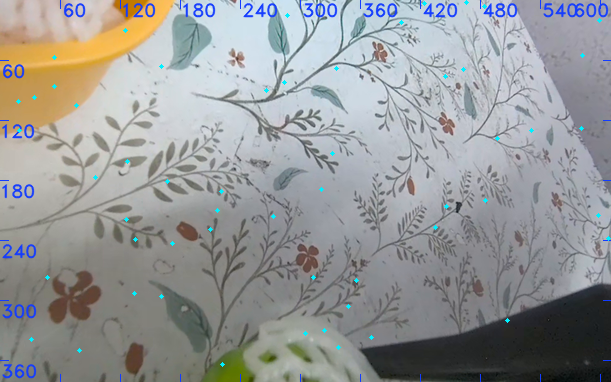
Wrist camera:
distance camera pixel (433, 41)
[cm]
Pixel (433, 41) sits about 33.6 cm away.
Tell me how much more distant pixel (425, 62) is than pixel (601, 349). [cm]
Around 20.7 cm deeper.
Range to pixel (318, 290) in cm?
Roughly 19.9 cm from the viewpoint.
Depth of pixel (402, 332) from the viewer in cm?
22.3 cm, roughly.
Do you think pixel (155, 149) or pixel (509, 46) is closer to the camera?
Pixel (155, 149) is in front.
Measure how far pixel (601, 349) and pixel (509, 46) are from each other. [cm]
The distance is about 38.2 cm.
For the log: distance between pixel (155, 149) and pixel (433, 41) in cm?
My estimate is 25.0 cm.
